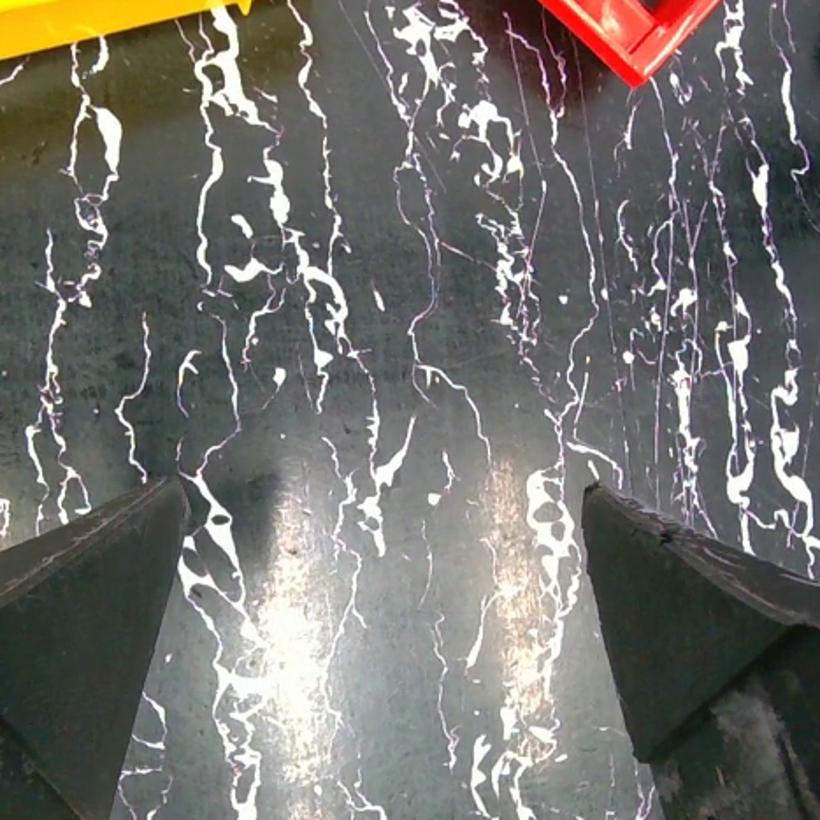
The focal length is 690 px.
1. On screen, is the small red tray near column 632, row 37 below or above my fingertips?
The small red tray near column 632, row 37 appears above the fingertips in the image.
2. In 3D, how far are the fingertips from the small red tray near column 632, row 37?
I'd put it at 0.307 m.
